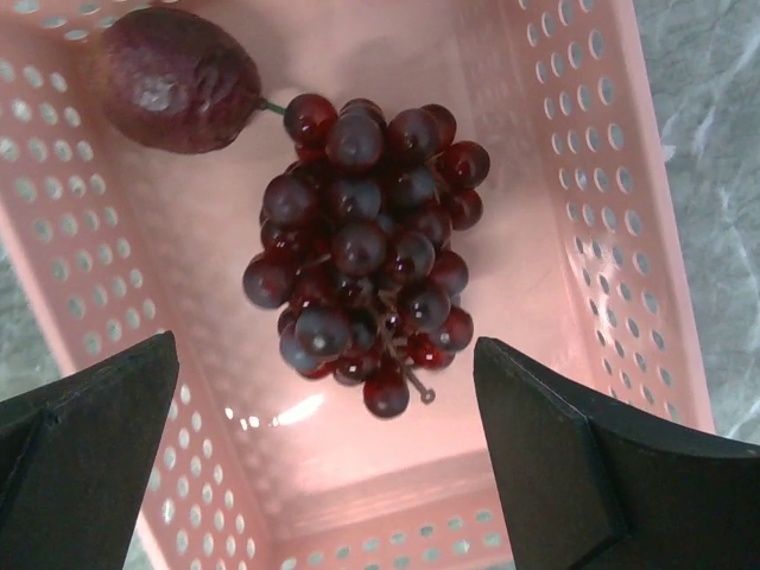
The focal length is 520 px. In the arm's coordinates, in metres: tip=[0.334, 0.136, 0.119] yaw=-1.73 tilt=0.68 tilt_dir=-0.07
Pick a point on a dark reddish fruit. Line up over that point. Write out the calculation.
Dark reddish fruit: pixel (173, 82)
Where the gripper would land: (335, 318)
Error right in the image ≈ -0.060 m
Error up in the image ≈ 0.083 m
Image right, in the arm's axes = (cos(yaw), sin(yaw)) = (cos(-1.73), sin(-1.73)) = (-0.159, -0.987)
Image up, in the arm's axes = (-sin(yaw), cos(yaw)) = (0.987, -0.159)
Move = error right × image right + error up × image up = -0.060 × (-0.159, -0.987) + 0.083 × (0.987, -0.159) = (0.091, 0.046) m
Goal = tip + move = (0.334, 0.136) + (0.091, 0.046) = (0.425, 0.182) m
Distance to move = √(0.091² + 0.046²) = 0.102 m
Lined up before the move (within 0.02 m)? 0.102 ≥ 0.02, so no
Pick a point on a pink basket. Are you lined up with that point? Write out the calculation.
Pink basket: pixel (299, 486)
Where the gripper would land: (335, 318)
Error right in the image ≈ -0.025 m
Error up in the image ≈ -0.114 m
Image right, in the arm's axes = (cos(yaw), sin(yaw)) = (cos(-1.73), sin(-1.73)) = (-0.159, -0.987)
Image up, in the arm's axes = (-sin(yaw), cos(yaw)) = (0.987, -0.159)
Move = error right × image right + error up × image up = -0.025 × (-0.159, -0.987) + (-0.114) × (0.987, -0.159) = (-0.109, 0.043) m
Goal = tip + move = (0.334, 0.136) + (-0.109, 0.043) = (0.225, 0.179) m
Distance to move = √((-0.109)² + 0.043²) = 0.117 m
Lined up (within 0.02 m)? 0.117 ≥ 0.02, so no
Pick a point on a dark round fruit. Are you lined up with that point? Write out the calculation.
Dark round fruit: pixel (309, 115)
Where the gripper would land: (335, 318)
Error right in the image ≈ -0.011 m
Error up in the image ≈ 0.070 m
Image right, in the arm's axes = (cos(yaw), sin(yaw)) = (cos(-1.73), sin(-1.73)) = (-0.159, -0.987)
Image up, in the arm's axes = (-sin(yaw), cos(yaw)) = (0.987, -0.159)
Move = error right × image right + error up × image up = -0.011 × (-0.159, -0.987) + 0.070 × (0.987, -0.159) = (0.071, 0.000) m
Goal = tip + move = (0.334, 0.136) + (0.071, 0.000) = (0.405, 0.136) m
Distance to move = √(0.071² + 0.000²) = 0.071 m
Lined up (within 0.02 m)? 0.071 ≥ 0.02, so no
